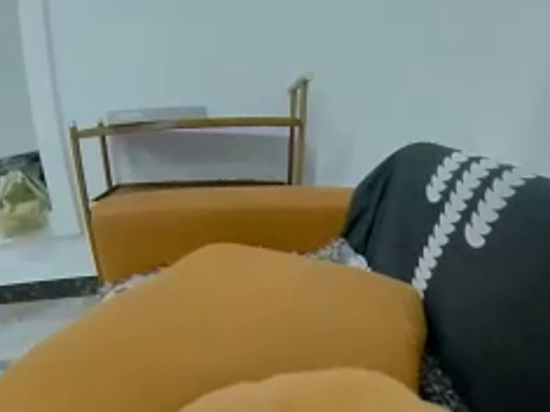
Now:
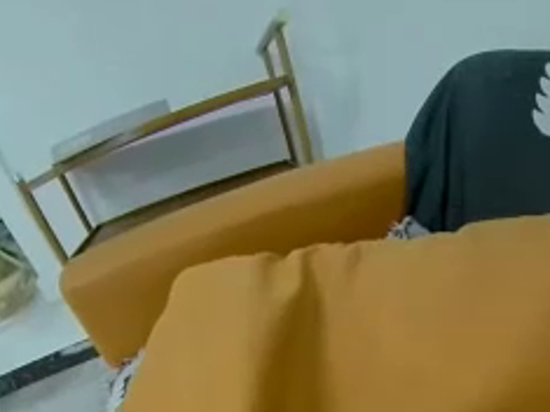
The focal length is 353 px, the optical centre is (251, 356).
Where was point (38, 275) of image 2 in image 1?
[52, 209]
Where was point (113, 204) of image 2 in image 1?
[134, 172]
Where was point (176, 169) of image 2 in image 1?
[195, 162]
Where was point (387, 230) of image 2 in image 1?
[326, 244]
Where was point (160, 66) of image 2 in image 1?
[209, 77]
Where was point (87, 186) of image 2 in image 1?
[119, 151]
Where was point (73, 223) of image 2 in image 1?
[99, 176]
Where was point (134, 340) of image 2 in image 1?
[130, 267]
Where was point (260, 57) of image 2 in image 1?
[289, 95]
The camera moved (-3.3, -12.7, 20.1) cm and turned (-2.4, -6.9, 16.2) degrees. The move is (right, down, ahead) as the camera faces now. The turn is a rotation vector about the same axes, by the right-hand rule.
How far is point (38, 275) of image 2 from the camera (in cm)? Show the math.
In image 1: (52, 209)
Lens distortion: too large to triangulate
Depth ≈ 111.2 cm
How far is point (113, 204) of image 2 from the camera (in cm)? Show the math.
In image 1: (134, 172)
Lens distortion: too large to triangulate
Depth ≈ 103.1 cm
